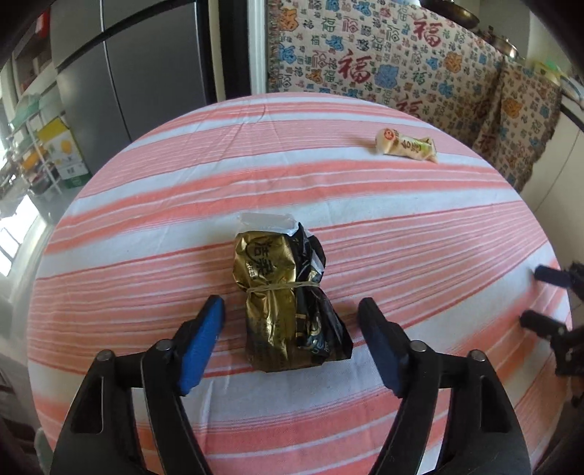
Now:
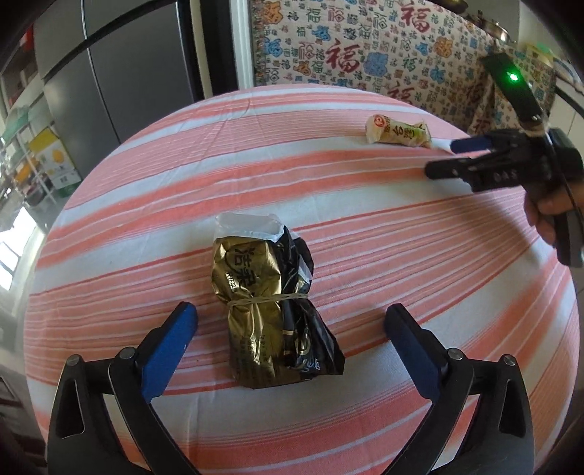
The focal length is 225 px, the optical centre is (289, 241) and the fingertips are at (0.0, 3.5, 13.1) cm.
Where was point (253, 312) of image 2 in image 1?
[269, 298]
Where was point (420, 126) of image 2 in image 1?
[427, 140]
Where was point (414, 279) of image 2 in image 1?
[416, 281]
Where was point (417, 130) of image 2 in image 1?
[423, 145]
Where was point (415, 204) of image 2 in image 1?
[419, 213]
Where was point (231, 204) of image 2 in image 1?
[249, 204]
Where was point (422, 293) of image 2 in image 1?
[422, 294]
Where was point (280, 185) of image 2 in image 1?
[295, 189]
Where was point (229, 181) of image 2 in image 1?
[247, 182]
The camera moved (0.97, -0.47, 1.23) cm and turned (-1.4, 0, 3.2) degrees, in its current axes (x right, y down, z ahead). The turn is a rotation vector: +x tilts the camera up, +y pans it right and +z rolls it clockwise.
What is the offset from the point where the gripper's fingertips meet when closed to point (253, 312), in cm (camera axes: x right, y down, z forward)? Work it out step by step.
Same point in image 1: (269, 298)
Lens distortion: too large to triangulate
Estimated depth ≈ 8.8 cm
Right of the camera = (x - centre x) × depth / focal length = (253 - 289) × 8.8 / 225 = -1.4 cm
Down from the camera = (y - centre y) × depth / focal length = (312 - 241) × 8.8 / 225 = 2.8 cm
Offset = (right, down, depth) - fingertips = (-1.4, 2.8, 8.8) - (0.0, 3.5, 13.1) = (-1.4, -0.7, -4.3) cm
Would closing now pinch that exact spot? maybe
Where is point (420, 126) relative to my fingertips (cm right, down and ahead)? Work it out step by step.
Same point in image 1: (427, 140)
Lens distortion: too large to triangulate
Estimated depth ≈ 20.1 cm
Right of the camera ≈ 14.9 cm
Down from the camera ≈ -13.1 cm
Offset = (right, down, depth) - fingertips = (14.9, -13.1, 20.1) - (0.0, 3.5, 13.1) = (14.9, -16.6, 7.0) cm
Would closing now pinch that exact spot? no
